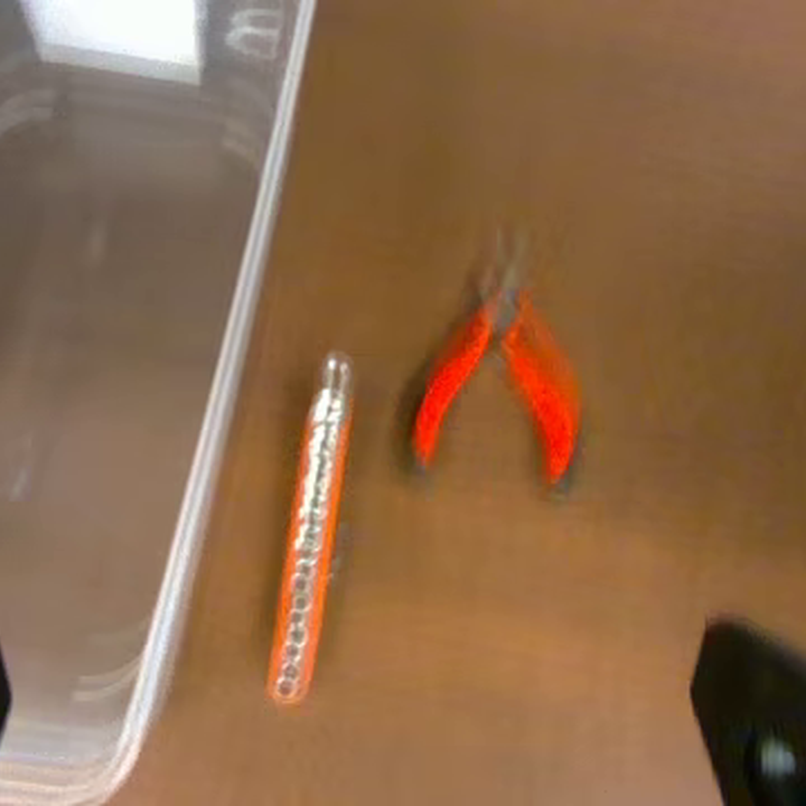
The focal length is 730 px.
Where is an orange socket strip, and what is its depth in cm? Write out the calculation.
Pixel: (325, 428)
Edge pixels: (288, 704), (337, 354)
Size in the image = √((337 - 288)² + (704 - 354)²) = 353 px
Actual size ≈ 15.1 cm
Distance = focal length × actual size / size in the image = 730 × 15.1 / 353 = 31.2 cm
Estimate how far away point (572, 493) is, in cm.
32.2
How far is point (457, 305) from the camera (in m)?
0.351
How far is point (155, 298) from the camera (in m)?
0.343
